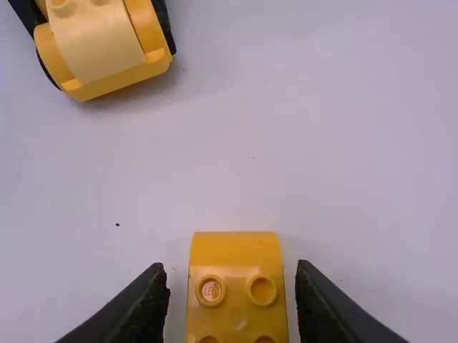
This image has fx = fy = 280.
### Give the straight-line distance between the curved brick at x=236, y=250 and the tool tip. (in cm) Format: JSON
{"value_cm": 1.0}

